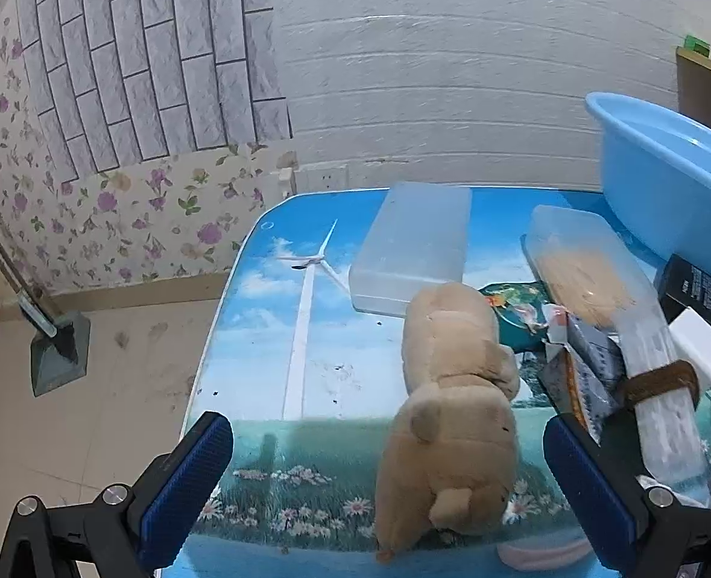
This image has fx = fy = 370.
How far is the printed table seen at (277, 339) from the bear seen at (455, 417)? Roughly 12.3 cm.
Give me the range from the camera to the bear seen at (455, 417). Roughly 10.7 cm.
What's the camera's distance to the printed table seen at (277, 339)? Roughly 20.4 cm.
